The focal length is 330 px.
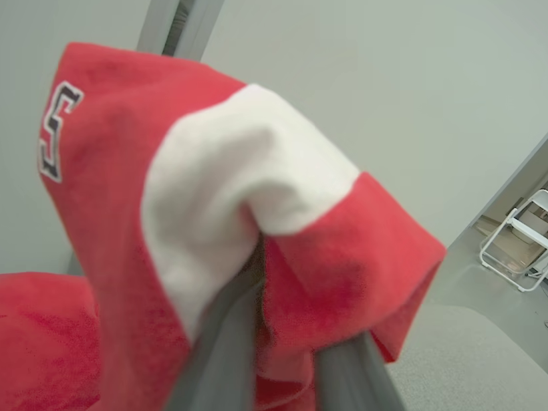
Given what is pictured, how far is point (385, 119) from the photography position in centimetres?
69.4

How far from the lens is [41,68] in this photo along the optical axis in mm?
426

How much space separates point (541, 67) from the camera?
0.78 meters

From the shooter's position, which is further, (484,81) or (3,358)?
(484,81)

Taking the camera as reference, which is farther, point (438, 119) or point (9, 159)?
point (438, 119)

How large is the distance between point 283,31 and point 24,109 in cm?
39.7

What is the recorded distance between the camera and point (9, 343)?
0.20 m

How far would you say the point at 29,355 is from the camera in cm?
19.8

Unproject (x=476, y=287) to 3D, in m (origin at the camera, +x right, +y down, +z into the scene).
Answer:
(1.586, 0.638, 2.556)

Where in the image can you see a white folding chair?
(532, 236)

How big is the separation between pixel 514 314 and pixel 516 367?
2288 millimetres

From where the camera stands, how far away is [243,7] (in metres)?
0.47

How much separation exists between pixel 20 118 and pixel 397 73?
2.109ft

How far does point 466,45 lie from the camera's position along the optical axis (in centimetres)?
65.5

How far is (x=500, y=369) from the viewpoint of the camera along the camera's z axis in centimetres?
61.1

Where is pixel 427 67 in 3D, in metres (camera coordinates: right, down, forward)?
(0.309, -0.279, 0.653)

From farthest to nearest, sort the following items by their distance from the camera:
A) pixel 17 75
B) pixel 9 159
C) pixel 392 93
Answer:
pixel 392 93, pixel 9 159, pixel 17 75

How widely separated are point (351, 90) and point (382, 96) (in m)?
0.08
